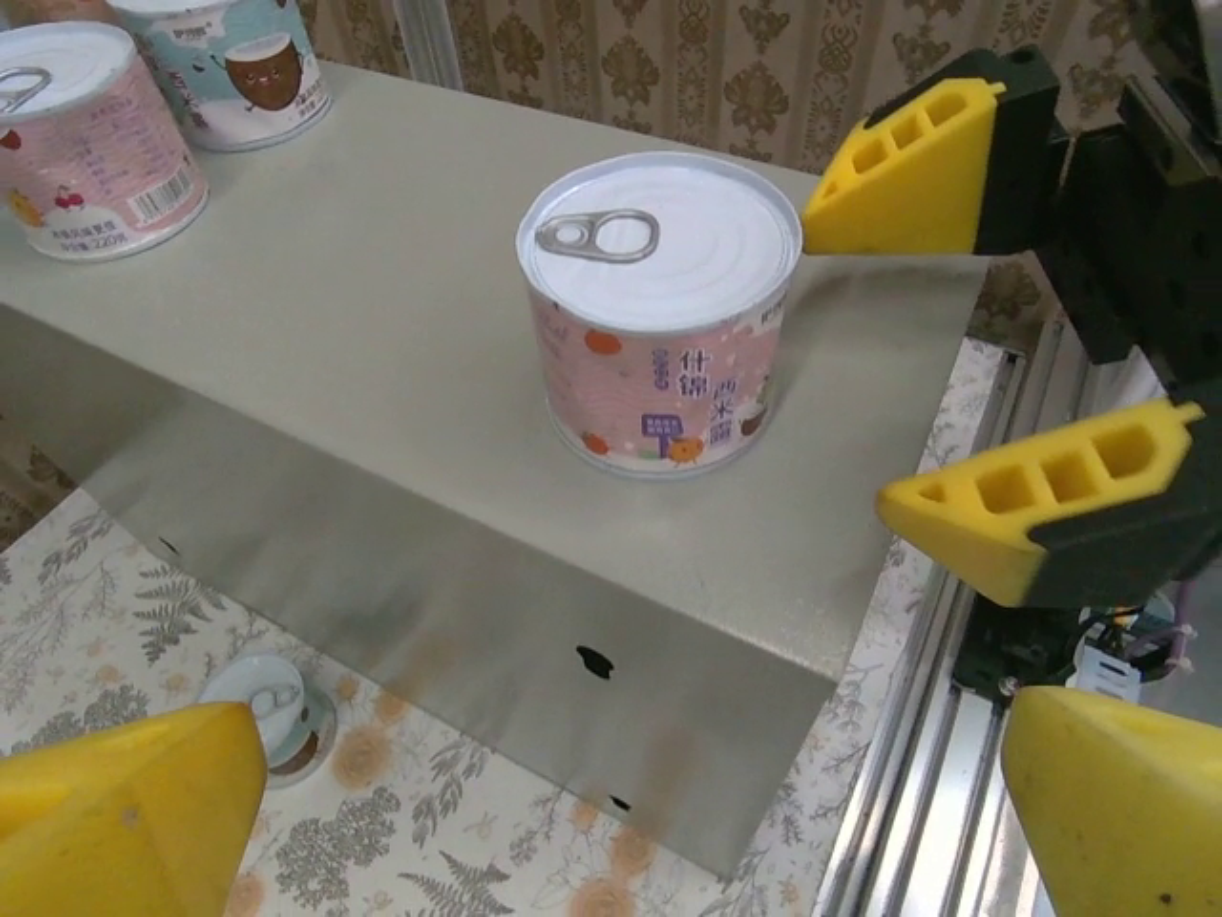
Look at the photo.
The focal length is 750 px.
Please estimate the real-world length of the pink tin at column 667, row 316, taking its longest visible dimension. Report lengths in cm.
Approximately 9.5 centimeters

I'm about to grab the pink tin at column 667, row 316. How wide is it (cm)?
Approximately 6.7 centimeters

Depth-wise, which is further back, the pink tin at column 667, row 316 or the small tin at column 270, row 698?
The small tin

